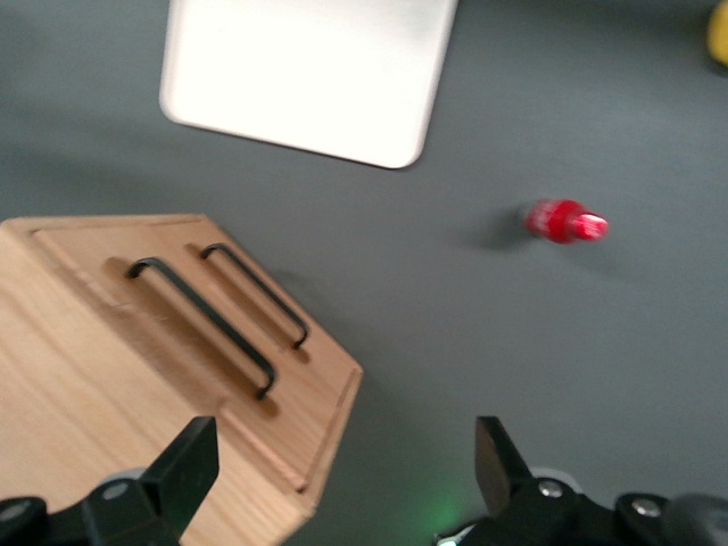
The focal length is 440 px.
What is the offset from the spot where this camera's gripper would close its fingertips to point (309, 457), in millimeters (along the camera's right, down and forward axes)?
(-44, 114, 243)

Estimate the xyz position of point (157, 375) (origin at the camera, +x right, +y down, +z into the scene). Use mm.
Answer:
(-163, 79, 336)

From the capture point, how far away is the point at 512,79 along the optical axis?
0.585 meters

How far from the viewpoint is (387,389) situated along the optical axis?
0.681 m

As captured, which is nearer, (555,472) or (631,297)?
(631,297)

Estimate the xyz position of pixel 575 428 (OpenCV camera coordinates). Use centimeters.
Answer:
(31.2, 23.5, 66.0)

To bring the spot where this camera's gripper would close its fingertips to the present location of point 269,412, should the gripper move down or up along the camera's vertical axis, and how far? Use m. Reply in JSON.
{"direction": "down", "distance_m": 0.074}

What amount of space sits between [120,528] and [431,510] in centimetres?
72.4

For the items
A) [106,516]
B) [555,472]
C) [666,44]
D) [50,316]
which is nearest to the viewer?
[106,516]

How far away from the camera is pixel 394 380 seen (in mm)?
677

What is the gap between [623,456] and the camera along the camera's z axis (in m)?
0.660

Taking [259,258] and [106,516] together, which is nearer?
[106,516]

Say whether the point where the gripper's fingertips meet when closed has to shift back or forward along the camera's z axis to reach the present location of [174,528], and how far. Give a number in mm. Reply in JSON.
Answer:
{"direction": "back", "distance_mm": 45}

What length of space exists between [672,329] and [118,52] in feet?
2.939

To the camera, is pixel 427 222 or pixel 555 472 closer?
pixel 427 222

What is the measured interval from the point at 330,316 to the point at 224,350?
0.263 meters

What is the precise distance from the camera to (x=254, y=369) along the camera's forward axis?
432mm

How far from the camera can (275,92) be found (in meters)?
0.618

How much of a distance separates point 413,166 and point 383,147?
0.163 ft

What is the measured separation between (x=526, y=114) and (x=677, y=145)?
203 millimetres

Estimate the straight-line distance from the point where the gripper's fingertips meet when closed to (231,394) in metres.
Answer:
0.255

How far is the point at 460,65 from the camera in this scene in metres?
0.589

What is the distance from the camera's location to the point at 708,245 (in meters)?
0.596

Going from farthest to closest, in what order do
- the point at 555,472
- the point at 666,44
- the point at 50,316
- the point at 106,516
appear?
1. the point at 555,472
2. the point at 666,44
3. the point at 50,316
4. the point at 106,516

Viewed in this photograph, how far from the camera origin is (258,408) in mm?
391

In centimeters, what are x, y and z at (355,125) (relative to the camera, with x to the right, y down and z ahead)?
(-1.9, -20.8, 61.5)

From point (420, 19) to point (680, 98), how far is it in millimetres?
357
